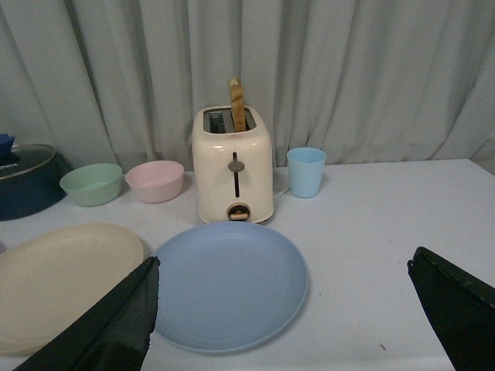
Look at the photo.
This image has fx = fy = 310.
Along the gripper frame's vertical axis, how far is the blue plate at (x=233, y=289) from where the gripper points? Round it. 26 centimeters down
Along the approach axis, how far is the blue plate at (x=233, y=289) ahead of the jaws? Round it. approximately 22 centimeters
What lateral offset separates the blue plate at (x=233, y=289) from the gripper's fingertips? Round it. 3 centimeters left
